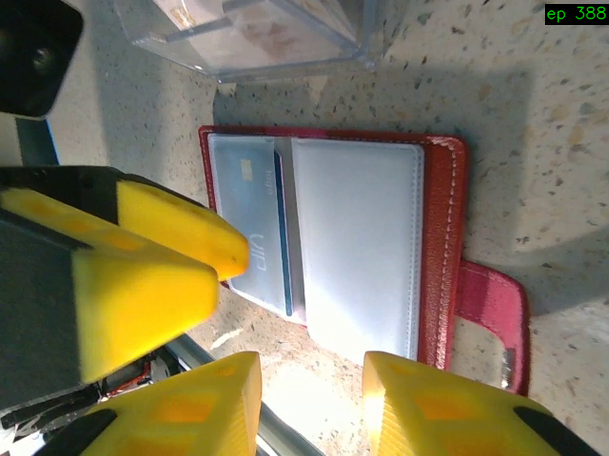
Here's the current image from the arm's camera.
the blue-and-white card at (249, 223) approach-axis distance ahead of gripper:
4.4in
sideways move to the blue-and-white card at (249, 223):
1.2in to the left
